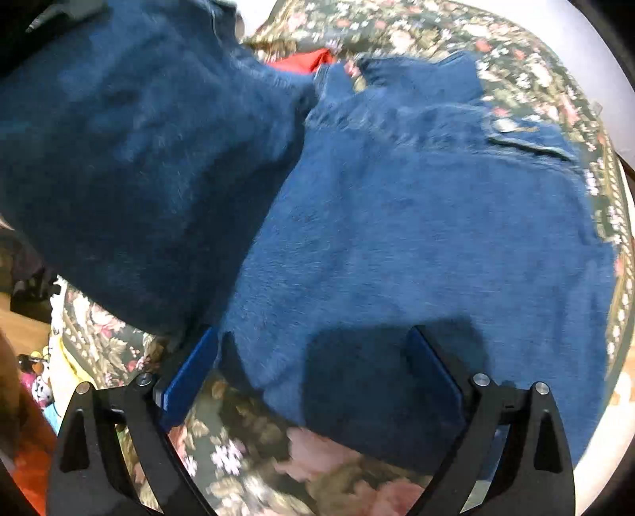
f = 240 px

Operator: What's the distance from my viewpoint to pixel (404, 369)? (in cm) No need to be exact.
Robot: 9 cm
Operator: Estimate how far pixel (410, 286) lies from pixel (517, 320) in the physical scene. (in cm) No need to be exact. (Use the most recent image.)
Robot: 6 cm
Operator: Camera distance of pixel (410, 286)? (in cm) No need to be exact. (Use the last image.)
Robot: 11 cm
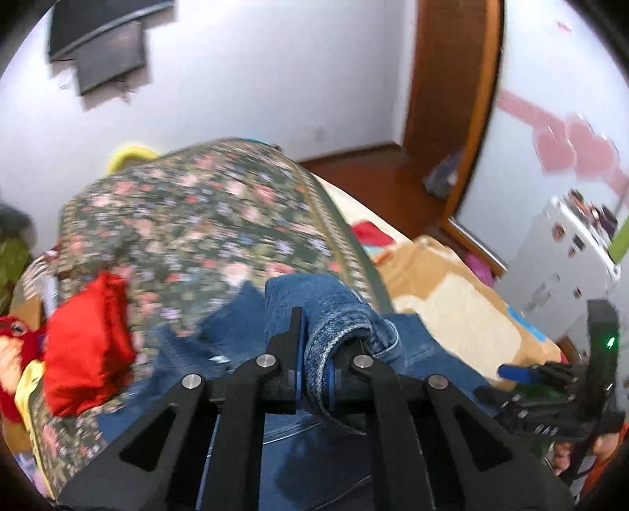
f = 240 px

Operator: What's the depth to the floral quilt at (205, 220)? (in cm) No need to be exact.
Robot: 45 cm
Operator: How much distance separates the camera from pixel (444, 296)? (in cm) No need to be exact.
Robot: 33 cm
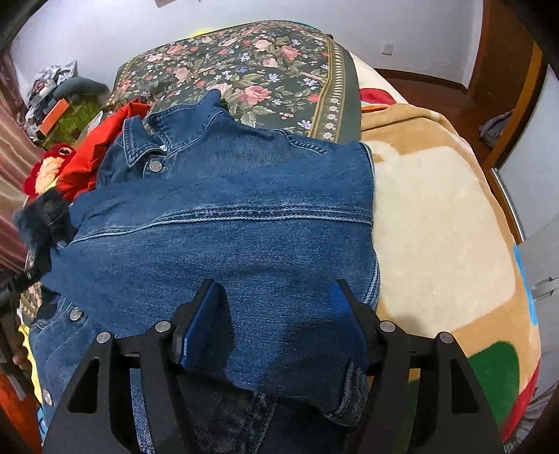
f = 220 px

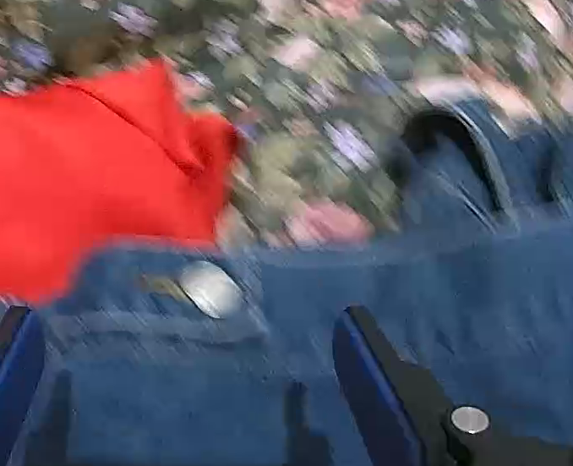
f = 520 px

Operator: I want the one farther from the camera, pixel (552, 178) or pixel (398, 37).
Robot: Pixel (398, 37)
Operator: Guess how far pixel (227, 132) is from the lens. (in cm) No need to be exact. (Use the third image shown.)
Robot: 22 cm
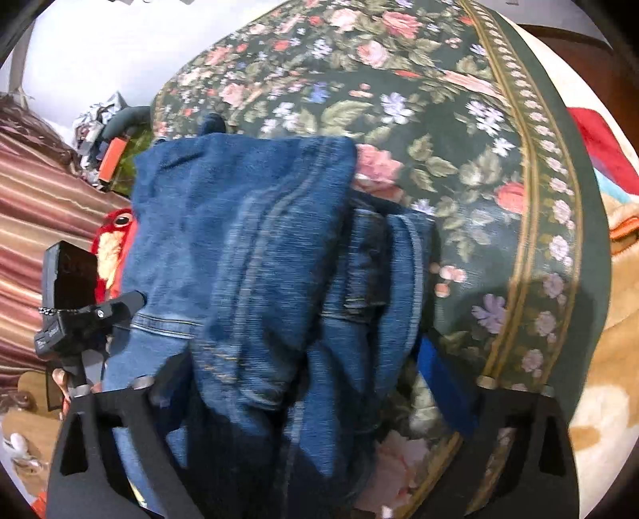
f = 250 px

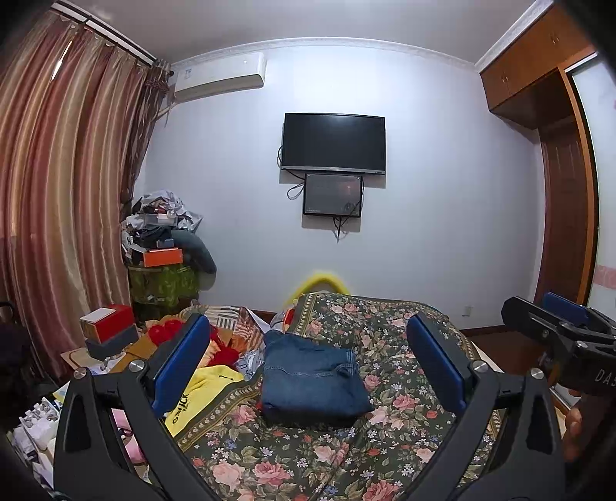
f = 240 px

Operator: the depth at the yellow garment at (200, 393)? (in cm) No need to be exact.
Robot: 44 cm
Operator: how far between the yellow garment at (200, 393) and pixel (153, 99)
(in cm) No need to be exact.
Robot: 223 cm
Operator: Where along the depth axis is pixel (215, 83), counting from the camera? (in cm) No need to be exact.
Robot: 146 cm
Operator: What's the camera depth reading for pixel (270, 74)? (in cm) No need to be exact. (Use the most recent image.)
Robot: 152 cm
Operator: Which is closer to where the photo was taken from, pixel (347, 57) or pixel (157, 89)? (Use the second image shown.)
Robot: Pixel (157, 89)
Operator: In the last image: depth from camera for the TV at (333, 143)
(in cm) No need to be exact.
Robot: 150 cm
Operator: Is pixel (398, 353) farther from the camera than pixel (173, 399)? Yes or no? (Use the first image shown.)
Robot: Yes
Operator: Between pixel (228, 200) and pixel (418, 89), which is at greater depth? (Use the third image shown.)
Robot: Pixel (418, 89)
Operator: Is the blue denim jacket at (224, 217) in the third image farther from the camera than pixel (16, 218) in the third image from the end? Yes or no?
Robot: No
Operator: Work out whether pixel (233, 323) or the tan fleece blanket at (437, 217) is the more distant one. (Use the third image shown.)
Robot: The tan fleece blanket at (437, 217)
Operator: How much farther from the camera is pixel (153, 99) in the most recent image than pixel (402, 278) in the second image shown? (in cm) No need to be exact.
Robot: 107 cm
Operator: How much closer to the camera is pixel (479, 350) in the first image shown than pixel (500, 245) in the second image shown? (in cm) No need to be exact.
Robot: 85 cm
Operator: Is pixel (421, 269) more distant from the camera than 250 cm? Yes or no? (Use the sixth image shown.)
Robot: No
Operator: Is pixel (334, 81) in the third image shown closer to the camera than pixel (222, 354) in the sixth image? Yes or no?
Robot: Yes
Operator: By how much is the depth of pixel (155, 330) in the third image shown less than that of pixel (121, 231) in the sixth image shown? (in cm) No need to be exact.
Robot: 131 cm
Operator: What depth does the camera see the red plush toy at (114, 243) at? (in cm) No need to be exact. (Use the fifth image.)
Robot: 53 cm
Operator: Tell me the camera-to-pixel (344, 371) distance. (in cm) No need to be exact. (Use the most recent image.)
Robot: 50 cm
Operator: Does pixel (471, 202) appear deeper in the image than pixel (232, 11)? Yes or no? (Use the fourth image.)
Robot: No
